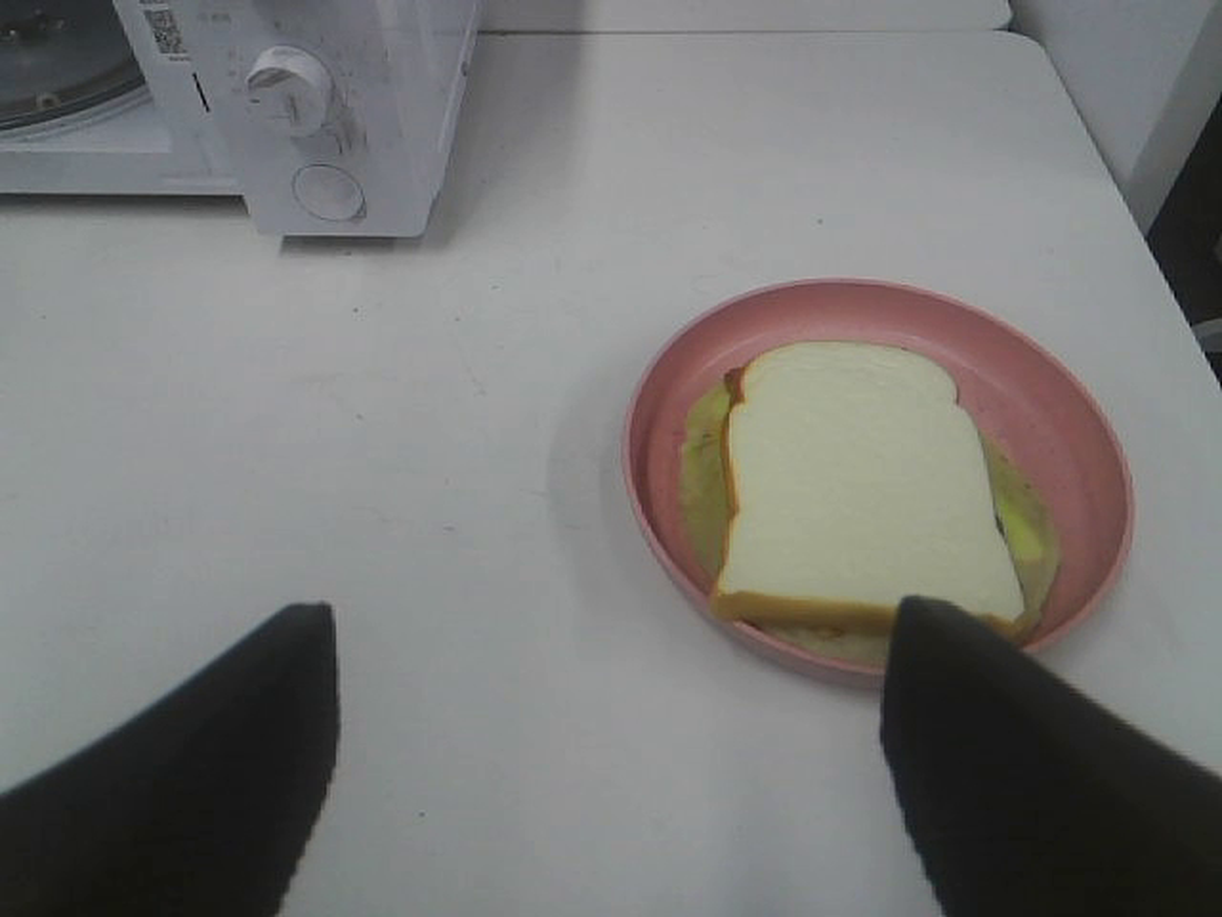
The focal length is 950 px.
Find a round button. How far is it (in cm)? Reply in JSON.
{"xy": [329, 191], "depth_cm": 50.0}
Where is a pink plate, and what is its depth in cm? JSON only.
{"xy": [1024, 400], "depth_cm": 43.6}
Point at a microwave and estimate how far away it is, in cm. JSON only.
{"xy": [312, 109], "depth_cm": 44.3}
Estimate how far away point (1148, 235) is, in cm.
58.5
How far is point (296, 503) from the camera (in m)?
0.43
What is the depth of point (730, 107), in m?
0.62
